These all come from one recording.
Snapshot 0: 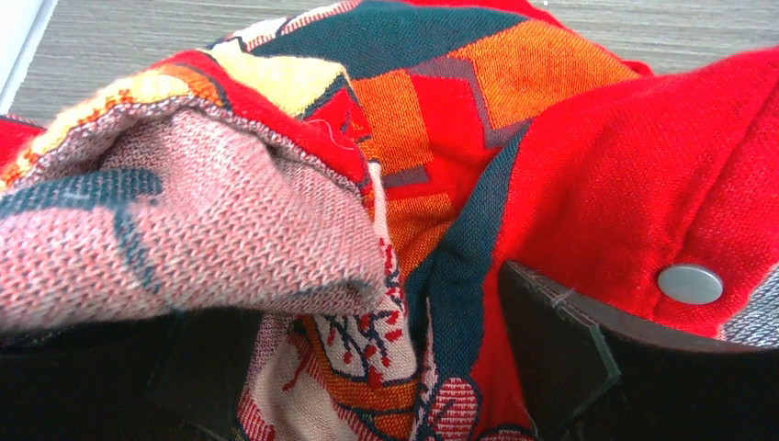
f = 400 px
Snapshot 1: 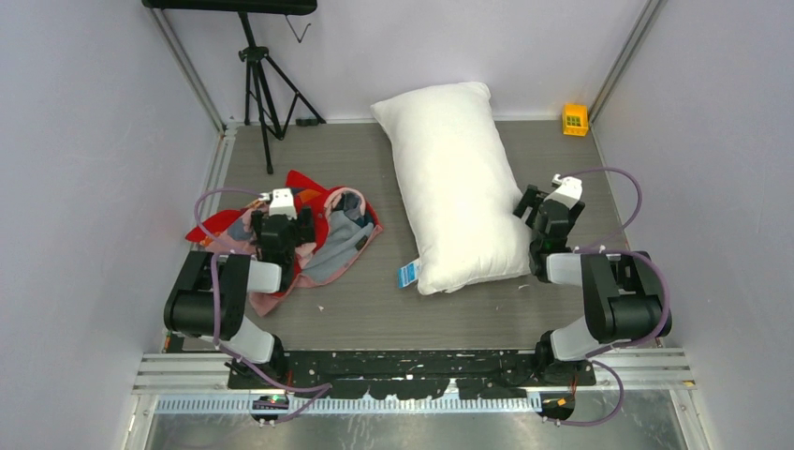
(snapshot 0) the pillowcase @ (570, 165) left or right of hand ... right
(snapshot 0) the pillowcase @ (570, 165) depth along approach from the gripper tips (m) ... 0.010
